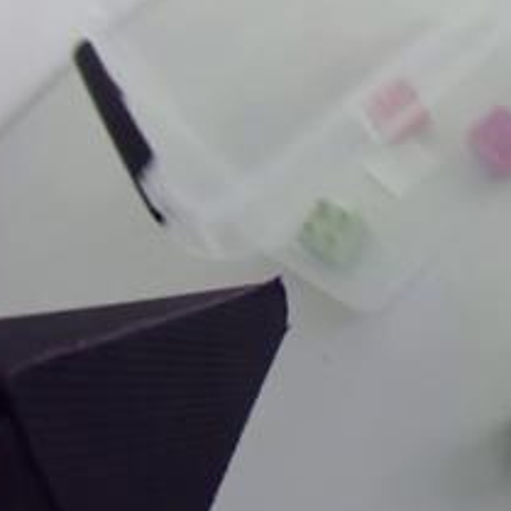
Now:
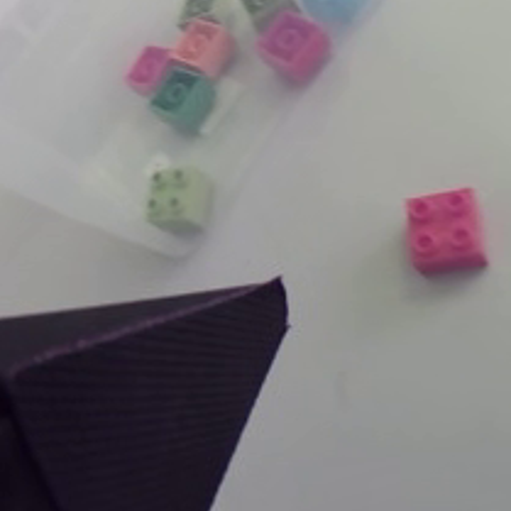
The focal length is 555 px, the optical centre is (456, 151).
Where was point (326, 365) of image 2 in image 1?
[496, 437]
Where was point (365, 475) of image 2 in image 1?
out of view
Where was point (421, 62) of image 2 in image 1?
out of view
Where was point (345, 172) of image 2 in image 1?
out of view
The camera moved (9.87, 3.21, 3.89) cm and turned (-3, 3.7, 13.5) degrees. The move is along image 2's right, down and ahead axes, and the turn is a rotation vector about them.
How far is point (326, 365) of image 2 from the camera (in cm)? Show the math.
Same point in image 1: (496, 437)
Lens distortion: too large to triangulate
Depth ≈ 24.1 cm
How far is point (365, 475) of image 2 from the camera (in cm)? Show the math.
Same point in image 1: out of view, so can't triangulate
Depth ≈ 21.4 cm
